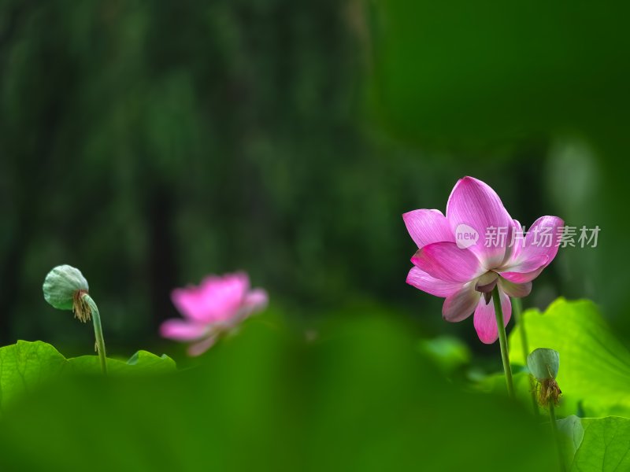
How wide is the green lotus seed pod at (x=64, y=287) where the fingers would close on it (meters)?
0.05

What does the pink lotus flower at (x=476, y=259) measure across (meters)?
0.15

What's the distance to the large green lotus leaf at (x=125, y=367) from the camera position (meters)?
1.23

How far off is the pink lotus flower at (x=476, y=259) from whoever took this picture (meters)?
1.27

